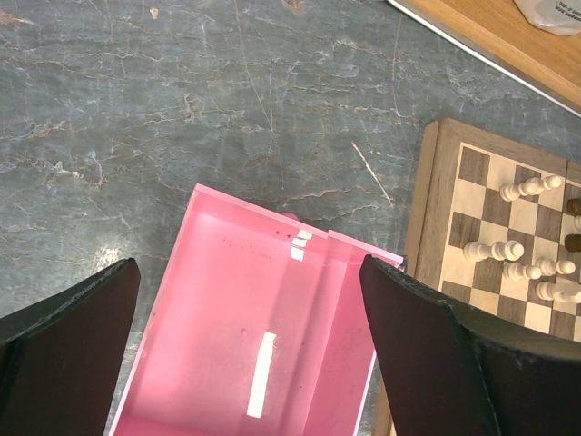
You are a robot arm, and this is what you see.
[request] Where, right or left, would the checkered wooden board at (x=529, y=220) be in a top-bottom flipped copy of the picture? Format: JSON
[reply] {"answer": "right"}
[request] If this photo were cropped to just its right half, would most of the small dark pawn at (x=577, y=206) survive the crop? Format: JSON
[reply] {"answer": "yes"}
